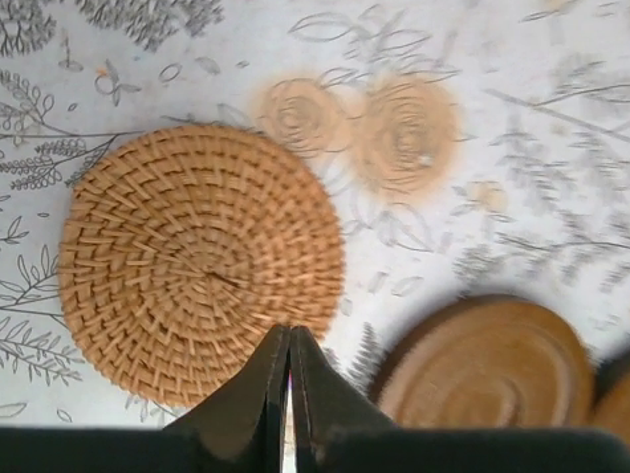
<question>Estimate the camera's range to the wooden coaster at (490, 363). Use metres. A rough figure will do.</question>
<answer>~0.22 m</answer>
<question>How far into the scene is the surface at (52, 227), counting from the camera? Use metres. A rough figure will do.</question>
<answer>~0.16 m</answer>
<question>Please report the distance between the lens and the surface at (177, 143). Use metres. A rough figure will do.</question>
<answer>~0.17 m</answer>
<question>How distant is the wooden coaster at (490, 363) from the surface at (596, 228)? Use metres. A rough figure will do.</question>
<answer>~0.08 m</answer>
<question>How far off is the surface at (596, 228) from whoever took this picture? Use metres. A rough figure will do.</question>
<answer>~0.23 m</answer>
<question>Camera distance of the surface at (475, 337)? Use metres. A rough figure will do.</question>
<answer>~0.21 m</answer>
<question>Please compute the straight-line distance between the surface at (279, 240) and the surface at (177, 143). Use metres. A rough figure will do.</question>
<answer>~0.05 m</answer>
